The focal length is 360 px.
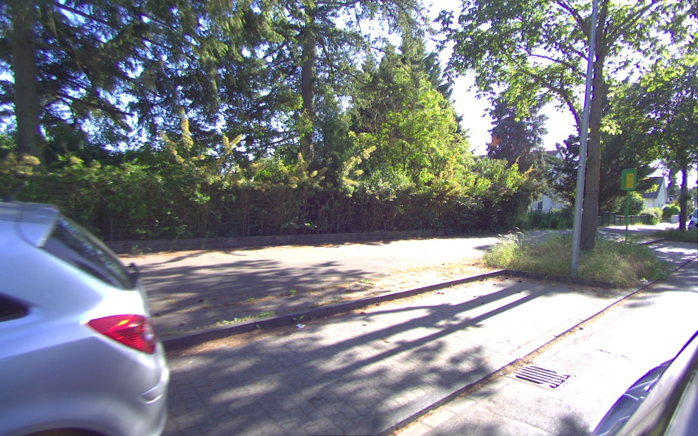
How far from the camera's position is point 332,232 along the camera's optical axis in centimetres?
1103

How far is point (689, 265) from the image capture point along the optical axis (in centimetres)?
1076

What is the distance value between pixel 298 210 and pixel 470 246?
549 cm

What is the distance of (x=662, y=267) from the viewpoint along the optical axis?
8.99 metres

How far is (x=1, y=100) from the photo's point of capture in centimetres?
959

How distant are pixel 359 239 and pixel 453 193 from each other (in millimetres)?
5441

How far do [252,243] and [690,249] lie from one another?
684 inches

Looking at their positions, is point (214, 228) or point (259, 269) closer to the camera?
point (259, 269)

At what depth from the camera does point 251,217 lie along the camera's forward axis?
35.9 feet

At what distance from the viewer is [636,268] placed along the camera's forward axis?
26.1ft

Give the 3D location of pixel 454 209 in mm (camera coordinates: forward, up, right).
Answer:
(14967, 178, 4589)

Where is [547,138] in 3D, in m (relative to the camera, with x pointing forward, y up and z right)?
(36.67, 7.34, 20.61)

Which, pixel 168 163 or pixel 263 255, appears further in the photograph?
pixel 168 163

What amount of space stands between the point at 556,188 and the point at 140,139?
32516mm

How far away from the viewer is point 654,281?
8.06m

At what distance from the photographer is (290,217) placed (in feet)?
33.3

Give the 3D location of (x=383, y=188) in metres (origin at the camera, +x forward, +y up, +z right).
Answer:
(12.03, 0.83, 1.30)

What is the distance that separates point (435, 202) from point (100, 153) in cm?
1103

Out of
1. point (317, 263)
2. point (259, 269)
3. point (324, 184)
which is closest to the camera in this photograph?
point (259, 269)

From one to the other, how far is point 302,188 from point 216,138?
3889 mm

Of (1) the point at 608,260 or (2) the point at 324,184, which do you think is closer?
(1) the point at 608,260

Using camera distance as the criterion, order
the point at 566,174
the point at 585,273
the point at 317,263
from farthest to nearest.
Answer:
the point at 566,174
the point at 585,273
the point at 317,263

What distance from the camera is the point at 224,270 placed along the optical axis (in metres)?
6.11
